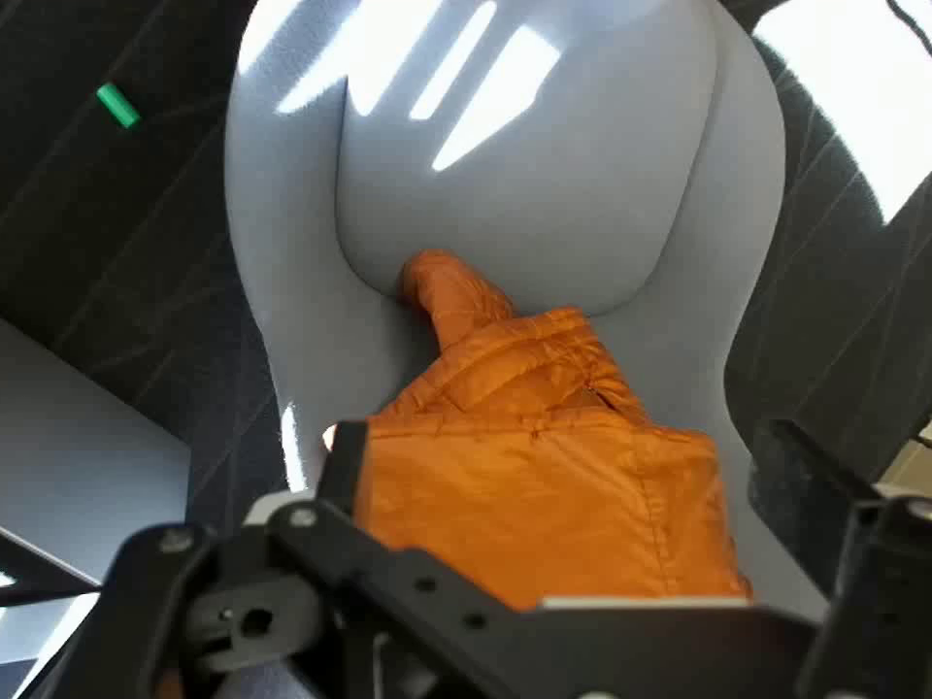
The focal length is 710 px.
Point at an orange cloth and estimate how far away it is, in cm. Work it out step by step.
Position in the image: (528, 479)
Endpoints: (400, 395), (729, 538)
Span in the image = √((729 − 400)² + (538 − 395)²) = 359 px
Actual span ≈ 29.5 cm
Distance = focal length × actual span / span in the image = 710 × 29.5 / 359 = 58.3 cm
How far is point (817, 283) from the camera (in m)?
1.726
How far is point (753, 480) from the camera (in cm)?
16.1
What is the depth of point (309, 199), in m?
0.751
